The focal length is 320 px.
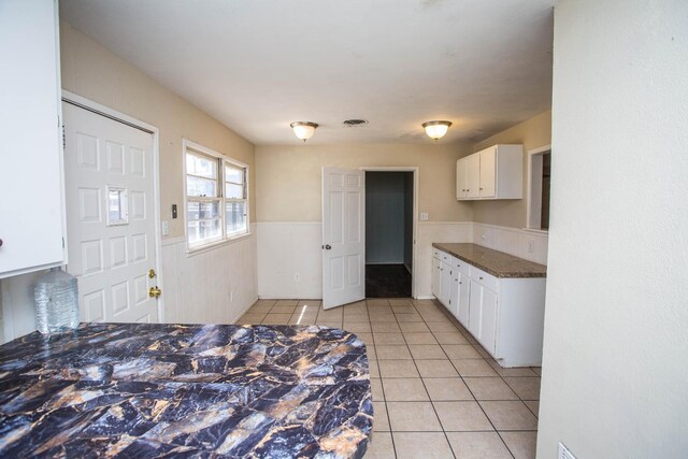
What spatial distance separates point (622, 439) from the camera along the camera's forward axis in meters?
1.15

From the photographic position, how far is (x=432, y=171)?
5004mm

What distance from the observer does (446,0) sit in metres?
1.52

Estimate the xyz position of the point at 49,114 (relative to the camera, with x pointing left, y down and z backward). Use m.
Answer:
(1.11, -0.43, -1.22)

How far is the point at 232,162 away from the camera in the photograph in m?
4.09

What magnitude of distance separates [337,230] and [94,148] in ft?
10.2

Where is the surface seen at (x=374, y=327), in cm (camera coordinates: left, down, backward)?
(-37, 119, -391)

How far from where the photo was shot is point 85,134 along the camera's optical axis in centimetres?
180

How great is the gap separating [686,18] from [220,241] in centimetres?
377

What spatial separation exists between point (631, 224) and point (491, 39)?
4.34ft

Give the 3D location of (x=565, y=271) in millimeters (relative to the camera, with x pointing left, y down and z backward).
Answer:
(-1006, 190, -1463)

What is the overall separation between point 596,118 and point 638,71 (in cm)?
21

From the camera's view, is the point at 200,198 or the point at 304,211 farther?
the point at 304,211

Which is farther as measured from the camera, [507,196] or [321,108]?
[507,196]

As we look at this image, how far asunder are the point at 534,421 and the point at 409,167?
11.9ft

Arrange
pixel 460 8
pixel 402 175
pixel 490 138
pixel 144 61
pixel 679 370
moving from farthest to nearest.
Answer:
pixel 402 175
pixel 490 138
pixel 144 61
pixel 460 8
pixel 679 370

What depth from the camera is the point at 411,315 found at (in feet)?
14.2

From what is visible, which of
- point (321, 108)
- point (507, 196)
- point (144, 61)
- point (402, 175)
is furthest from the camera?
point (402, 175)

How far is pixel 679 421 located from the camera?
3.14 feet

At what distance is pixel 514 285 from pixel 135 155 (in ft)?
10.5

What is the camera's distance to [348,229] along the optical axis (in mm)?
4816

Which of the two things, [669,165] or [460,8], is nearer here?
[669,165]

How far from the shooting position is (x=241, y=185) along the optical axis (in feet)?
15.0
